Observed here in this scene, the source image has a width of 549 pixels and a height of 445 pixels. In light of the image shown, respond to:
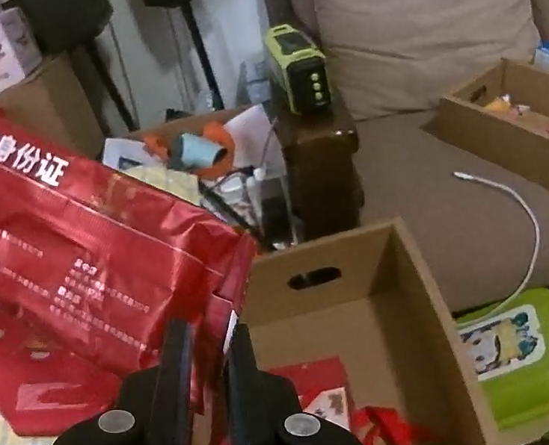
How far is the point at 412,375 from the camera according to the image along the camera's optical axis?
18.58 inches

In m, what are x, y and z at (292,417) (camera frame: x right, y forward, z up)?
(0.004, 0.082, -0.037)

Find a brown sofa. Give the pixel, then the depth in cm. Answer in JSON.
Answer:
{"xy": [439, 181], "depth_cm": 70.8}

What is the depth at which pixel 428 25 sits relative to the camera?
836mm

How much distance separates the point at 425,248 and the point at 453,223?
59mm

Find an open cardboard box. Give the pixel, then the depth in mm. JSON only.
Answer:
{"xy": [364, 307], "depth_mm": 582}

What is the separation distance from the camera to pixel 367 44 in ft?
2.802

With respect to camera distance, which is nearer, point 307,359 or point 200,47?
point 307,359

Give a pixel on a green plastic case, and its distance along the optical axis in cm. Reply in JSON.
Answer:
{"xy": [529, 352], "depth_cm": 54.6}

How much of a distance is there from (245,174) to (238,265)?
71.9 centimetres

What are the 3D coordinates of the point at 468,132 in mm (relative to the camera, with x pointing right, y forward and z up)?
(335, 726, 149)

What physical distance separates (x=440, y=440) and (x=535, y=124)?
2.040ft

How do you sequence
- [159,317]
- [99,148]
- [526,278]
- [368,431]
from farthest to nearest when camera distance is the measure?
1. [99,148]
2. [526,278]
3. [368,431]
4. [159,317]

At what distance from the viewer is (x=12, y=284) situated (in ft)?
0.426

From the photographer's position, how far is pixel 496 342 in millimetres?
595

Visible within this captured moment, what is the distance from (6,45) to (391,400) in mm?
935

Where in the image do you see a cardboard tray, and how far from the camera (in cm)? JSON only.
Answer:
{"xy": [544, 136], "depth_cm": 59.6}

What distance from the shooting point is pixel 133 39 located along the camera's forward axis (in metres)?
1.163

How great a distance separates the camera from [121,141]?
922 millimetres

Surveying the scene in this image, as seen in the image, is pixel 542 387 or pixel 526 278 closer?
pixel 542 387

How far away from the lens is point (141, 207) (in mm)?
137
